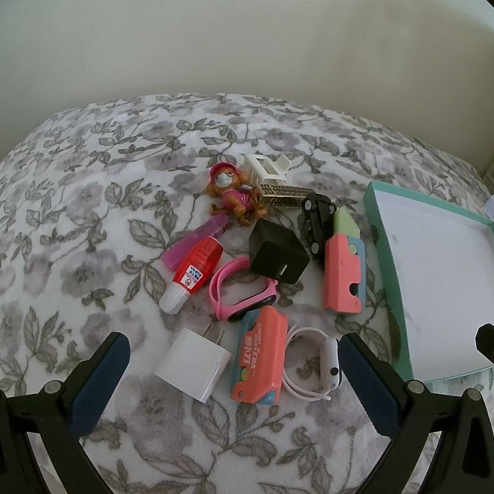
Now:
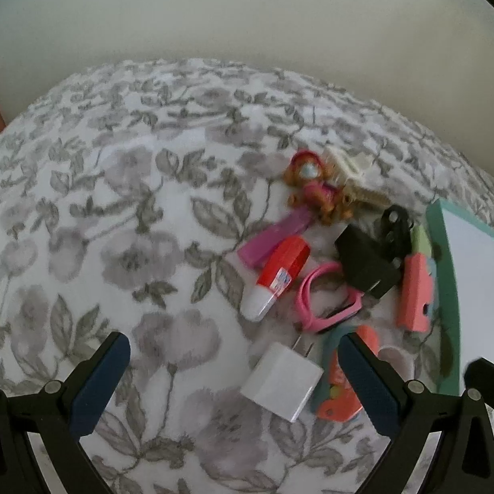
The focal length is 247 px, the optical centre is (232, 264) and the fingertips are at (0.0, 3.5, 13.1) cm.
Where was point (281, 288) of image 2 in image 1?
[192, 283]
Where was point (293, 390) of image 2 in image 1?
[201, 372]
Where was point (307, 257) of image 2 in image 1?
[220, 255]
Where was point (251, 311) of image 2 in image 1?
[168, 305]
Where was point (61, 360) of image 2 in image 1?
[30, 358]
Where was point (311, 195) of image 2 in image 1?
[226, 201]
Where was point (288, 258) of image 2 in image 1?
[200, 258]
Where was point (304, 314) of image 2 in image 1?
[214, 304]
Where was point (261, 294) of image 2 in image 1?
[176, 290]
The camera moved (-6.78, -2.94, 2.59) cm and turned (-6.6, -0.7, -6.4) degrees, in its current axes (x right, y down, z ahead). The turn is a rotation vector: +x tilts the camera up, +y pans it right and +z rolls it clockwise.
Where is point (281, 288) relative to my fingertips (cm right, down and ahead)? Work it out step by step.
In image 1: (192, 283)
Lens distortion: small
With the camera's turn undone = (192, 283) rotated by (6.6, 0.7, 6.4) degrees = (195, 250)
Disparity in x = 195 - 281 = -86 px
Pixels from centre = 195 - 232 = -37 px
Depth = (focal length * move right - pixels from centre * move ahead) / disparity = (247 * (-6.78) - (-37) * 2.59) / (-86) = (-1674.66 - (-95.83)) / (-86) = -1578.83 / (-86) = 18.4 cm
Right of the camera = (x - centre x) * depth / focal length = (281 - 232) * 18.4 / 247 = 3.7 cm
Down from the camera = (y - centre y) * depth / focal length = (288 - 264) * 18.4 / 247 = 1.8 cm
Offset = (right, down, depth) - fingertips = (3.7, 1.8, 18.4) - (0.0, 3.5, 13.1) = (3.7, -1.7, 5.3) cm
Between the fingers? no
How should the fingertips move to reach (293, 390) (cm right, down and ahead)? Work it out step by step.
In image 1: (201, 372)
Lens distortion: too large to triangulate
Depth ~ 14.0 cm
Right of the camera ~ 3.9 cm
Down from the camera ~ 8.1 cm
Offset = (right, down, depth) - fingertips = (3.9, 8.1, 14.0) - (0.0, 3.5, 13.1) = (3.9, 4.6, 0.9) cm
Between the fingers? no
